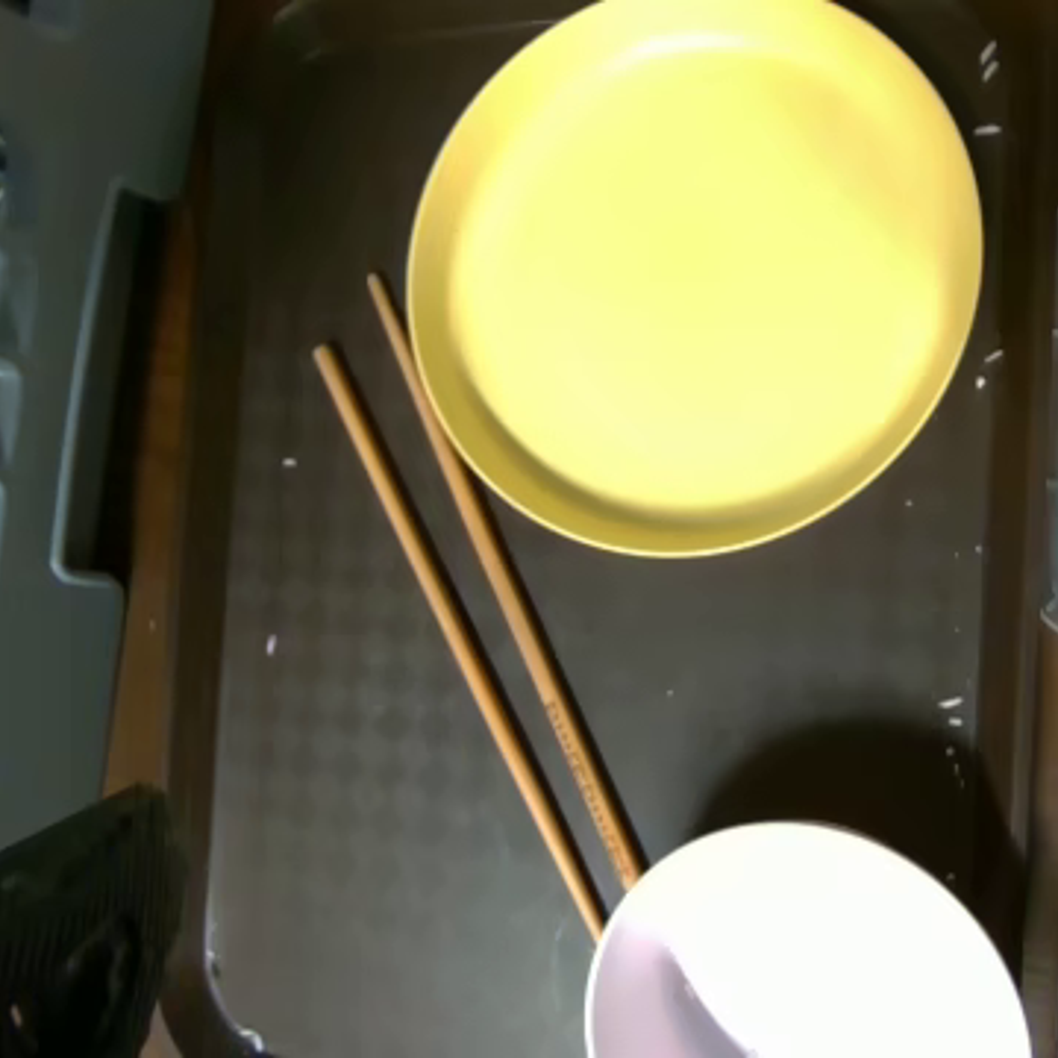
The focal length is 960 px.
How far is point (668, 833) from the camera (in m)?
0.313
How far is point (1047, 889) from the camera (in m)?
0.283
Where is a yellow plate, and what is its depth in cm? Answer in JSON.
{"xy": [697, 251], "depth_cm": 31.8}
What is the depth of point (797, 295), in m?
0.308
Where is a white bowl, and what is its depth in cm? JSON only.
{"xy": [789, 950], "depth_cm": 29.9}
